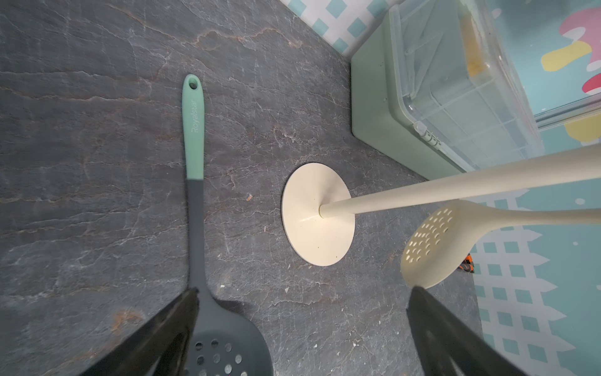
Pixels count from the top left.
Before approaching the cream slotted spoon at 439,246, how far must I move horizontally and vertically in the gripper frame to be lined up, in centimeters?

right 12 centimeters / down 4 centimeters

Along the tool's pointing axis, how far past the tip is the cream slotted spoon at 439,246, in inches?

3 inches

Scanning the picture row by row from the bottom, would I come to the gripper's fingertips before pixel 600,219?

yes

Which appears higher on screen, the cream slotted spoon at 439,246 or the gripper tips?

the cream slotted spoon at 439,246

